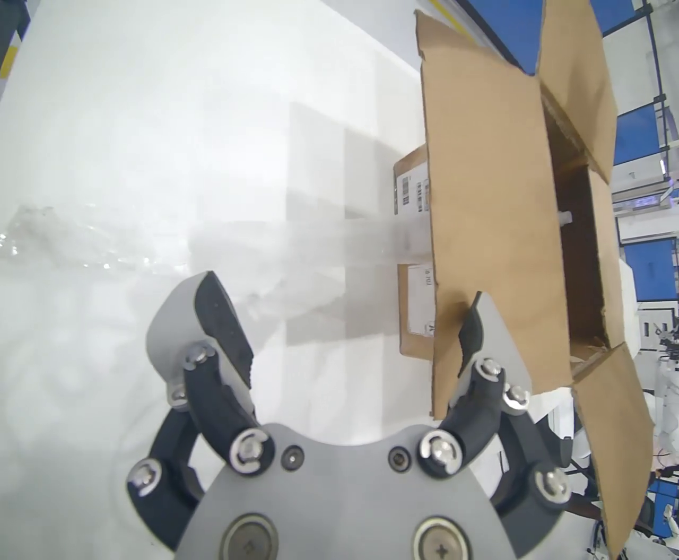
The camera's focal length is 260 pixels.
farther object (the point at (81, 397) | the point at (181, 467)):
point at (81, 397)
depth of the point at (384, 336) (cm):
28.8
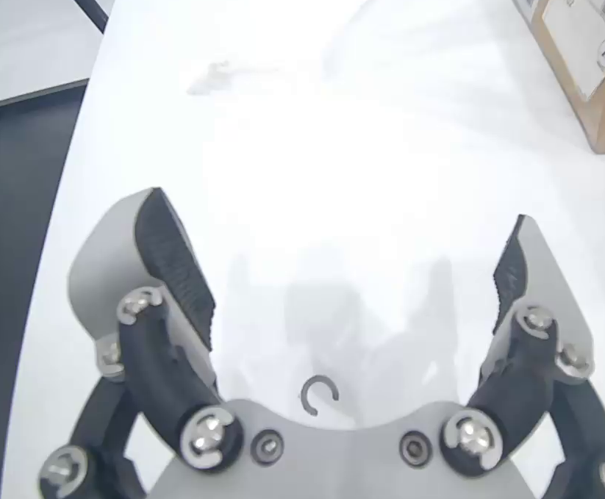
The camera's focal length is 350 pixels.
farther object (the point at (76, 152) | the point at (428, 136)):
point at (76, 152)
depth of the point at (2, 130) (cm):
66.1
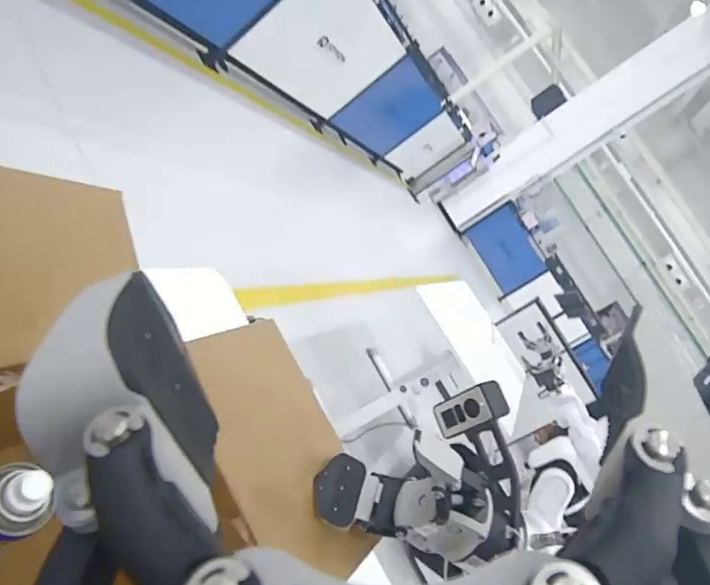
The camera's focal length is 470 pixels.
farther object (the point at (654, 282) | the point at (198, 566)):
point at (654, 282)
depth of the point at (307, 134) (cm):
379.7
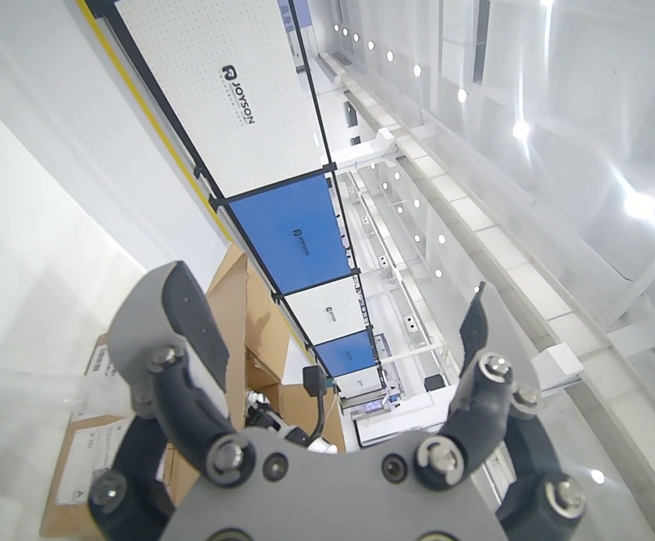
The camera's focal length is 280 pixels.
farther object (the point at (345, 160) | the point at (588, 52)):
point at (345, 160)
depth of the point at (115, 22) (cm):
157.5
